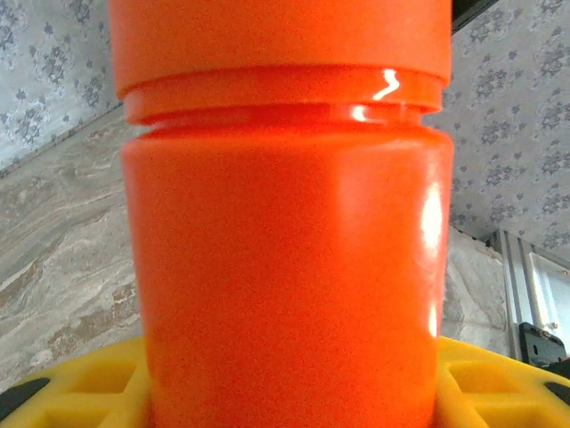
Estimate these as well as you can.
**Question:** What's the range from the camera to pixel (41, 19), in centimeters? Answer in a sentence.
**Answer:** Pixel (41, 19) has a depth from the camera of 40.8 cm.

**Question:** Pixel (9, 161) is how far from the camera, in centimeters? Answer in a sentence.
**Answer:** Pixel (9, 161) is at a depth of 45.2 cm.

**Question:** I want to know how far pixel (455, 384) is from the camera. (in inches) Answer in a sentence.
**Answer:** From the lens, pixel (455, 384) is about 2.4 in away.

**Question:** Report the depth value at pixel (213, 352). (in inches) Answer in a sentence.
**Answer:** The z-distance from the camera to pixel (213, 352) is 2.0 in.

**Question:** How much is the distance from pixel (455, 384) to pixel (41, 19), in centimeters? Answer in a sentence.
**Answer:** The direct distance between pixel (455, 384) and pixel (41, 19) works out to 54.0 cm.

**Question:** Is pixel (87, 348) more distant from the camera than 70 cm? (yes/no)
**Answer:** No

